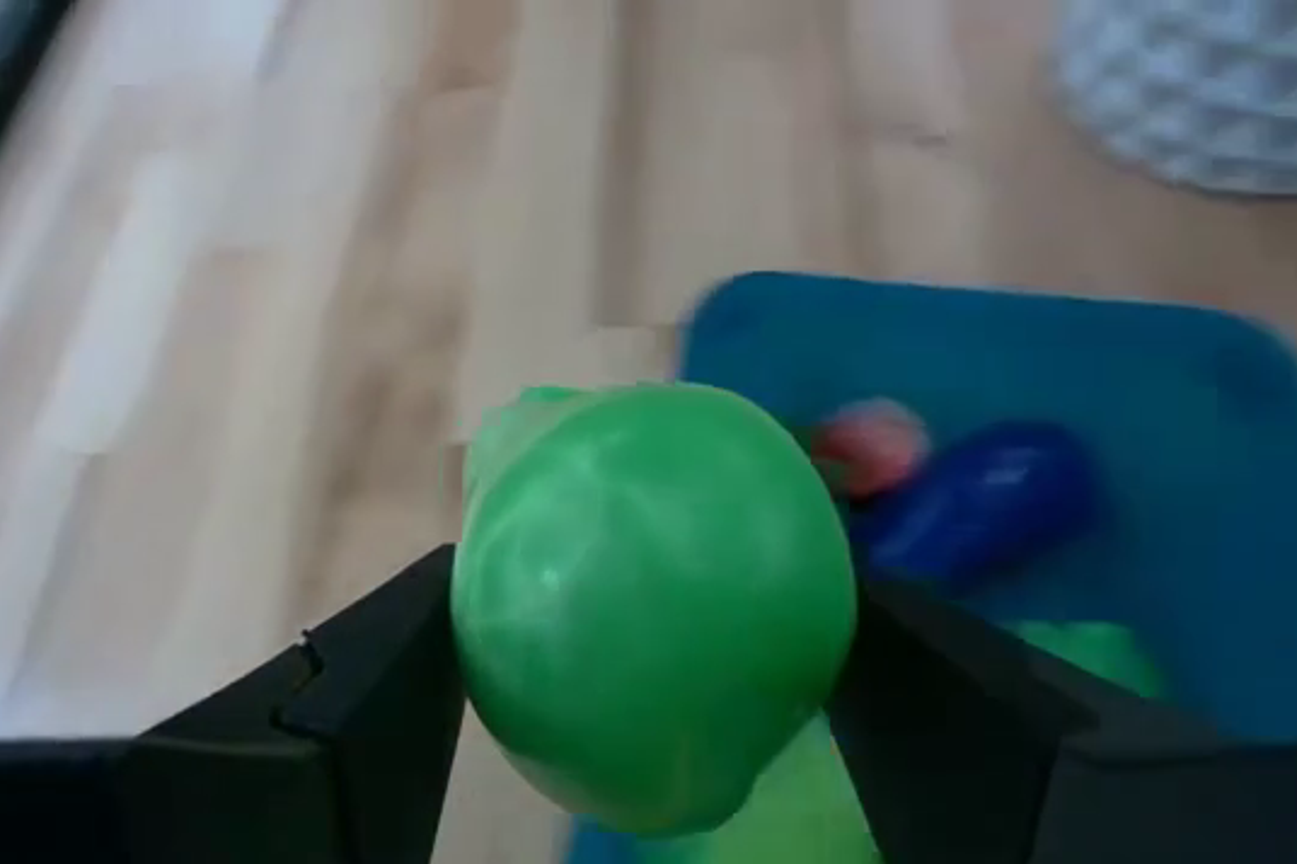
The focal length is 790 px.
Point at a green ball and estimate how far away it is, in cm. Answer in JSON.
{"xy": [652, 582], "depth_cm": 7.7}
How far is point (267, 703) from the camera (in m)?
0.06
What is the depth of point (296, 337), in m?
0.30
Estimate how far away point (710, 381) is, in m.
0.20
